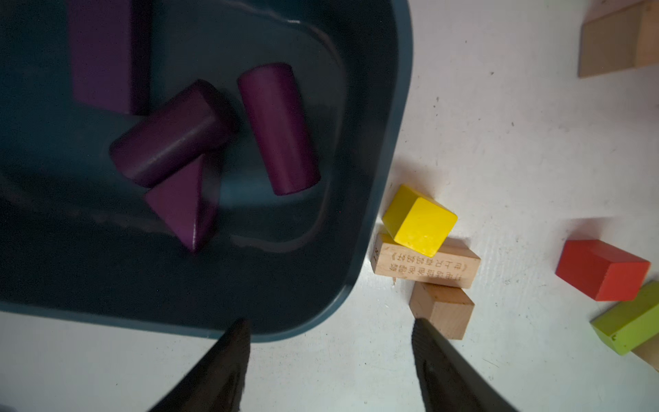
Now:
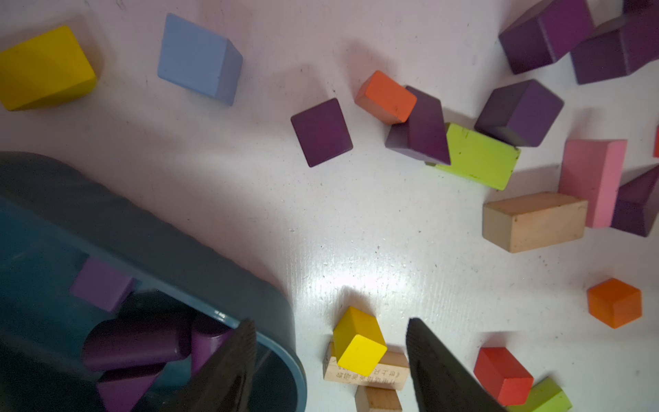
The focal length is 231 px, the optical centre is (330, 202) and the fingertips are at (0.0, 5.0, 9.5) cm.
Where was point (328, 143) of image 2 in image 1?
out of view
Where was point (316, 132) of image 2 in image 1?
out of view
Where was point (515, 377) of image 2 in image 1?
[626, 262]
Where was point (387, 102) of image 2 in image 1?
out of view
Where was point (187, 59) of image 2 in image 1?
out of view
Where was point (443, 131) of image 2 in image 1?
out of view
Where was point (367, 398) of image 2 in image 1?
[429, 294]
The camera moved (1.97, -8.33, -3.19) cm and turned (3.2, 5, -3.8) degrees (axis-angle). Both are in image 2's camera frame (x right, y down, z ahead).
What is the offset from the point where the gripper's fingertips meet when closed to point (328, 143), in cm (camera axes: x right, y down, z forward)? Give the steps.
In image 1: out of view, so can't triangulate
Depth ≈ 13.6 cm
Right of the camera ≈ -0.1 cm
Down from the camera ≈ -3.3 cm
From the fingertips = (right, down, depth) − fingertips = (-0.1, -3.3, 13.6) − (0.0, 5.0, 9.5) = (-0.1, -8.3, 4.1) cm
Is that point where the fingertips would close? no
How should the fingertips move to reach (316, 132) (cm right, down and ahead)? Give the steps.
In image 1: out of view, so can't triangulate
Depth ≈ 13.4 cm
Right of the camera ≈ -0.8 cm
Down from the camera ≈ -3.8 cm
From the fingertips = (right, down, depth) − fingertips = (-0.8, -3.8, 13.4) − (0.0, 5.0, 9.5) = (-0.8, -8.8, 3.9) cm
Is that point where the fingertips would close? no
